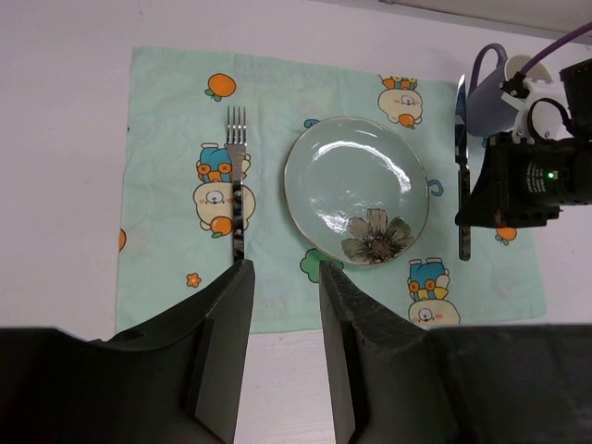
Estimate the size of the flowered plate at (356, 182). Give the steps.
Physical span: about 19.8 cm
Opposite edges: (356, 117), (356, 264)
Apparent span = 264 - 117 = 147 px
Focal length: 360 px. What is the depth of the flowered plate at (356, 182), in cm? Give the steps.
Distance = focal length * physical span / apparent span = 360 * 19.8 / 147 = 48.5 cm
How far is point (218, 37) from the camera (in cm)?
48.2
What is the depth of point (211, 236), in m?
0.419
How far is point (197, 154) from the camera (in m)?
0.437
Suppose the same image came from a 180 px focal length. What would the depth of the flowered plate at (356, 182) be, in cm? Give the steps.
Distance = focal length * physical span / apparent span = 180 * 19.8 / 147 = 24.2 cm
